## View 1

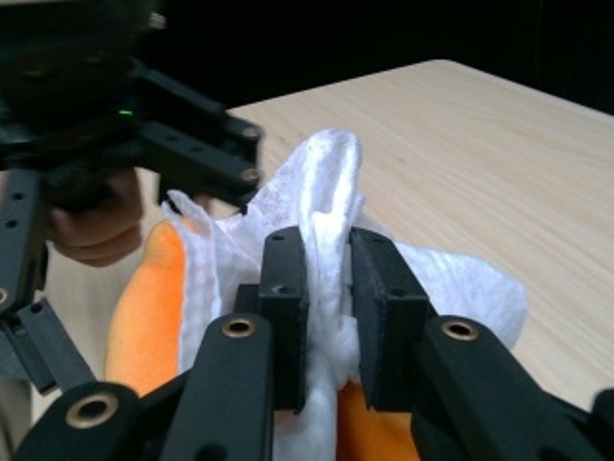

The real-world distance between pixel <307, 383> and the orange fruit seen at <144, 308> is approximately 5.5cm.
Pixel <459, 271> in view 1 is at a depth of 11.3cm.
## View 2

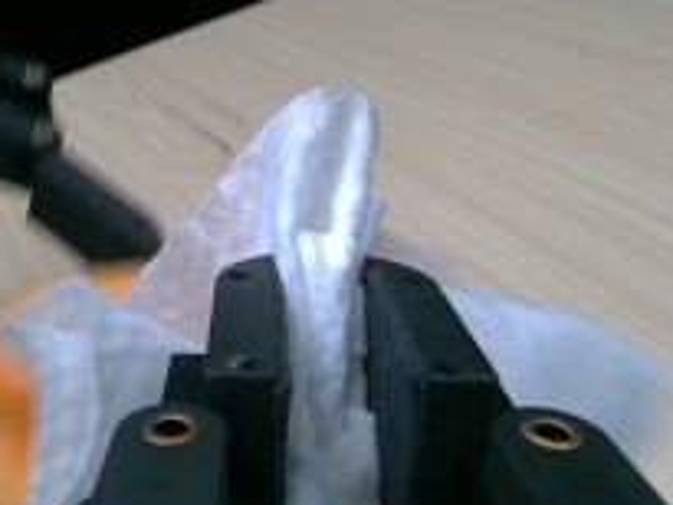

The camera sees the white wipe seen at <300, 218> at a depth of 11.5cm.
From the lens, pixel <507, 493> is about 6.5cm away.
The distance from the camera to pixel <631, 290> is 29.8cm.
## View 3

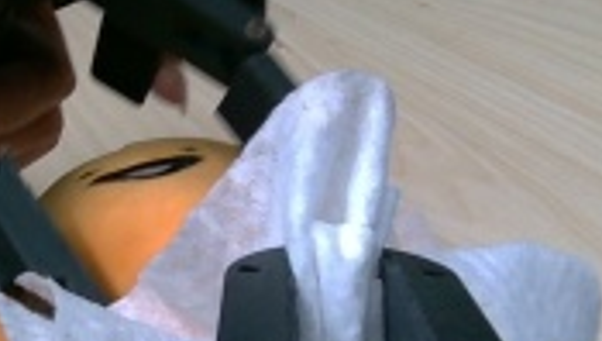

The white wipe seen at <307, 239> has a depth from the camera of 10.4cm.
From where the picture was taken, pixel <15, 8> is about 19.2cm away.
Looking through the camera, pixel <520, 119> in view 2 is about 41.4cm away.
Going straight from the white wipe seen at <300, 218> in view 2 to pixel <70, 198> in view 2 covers 7.9cm.
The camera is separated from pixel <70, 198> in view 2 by 16.7cm.
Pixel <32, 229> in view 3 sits 14.1cm from the camera.
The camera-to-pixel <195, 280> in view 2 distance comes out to 11.9cm.
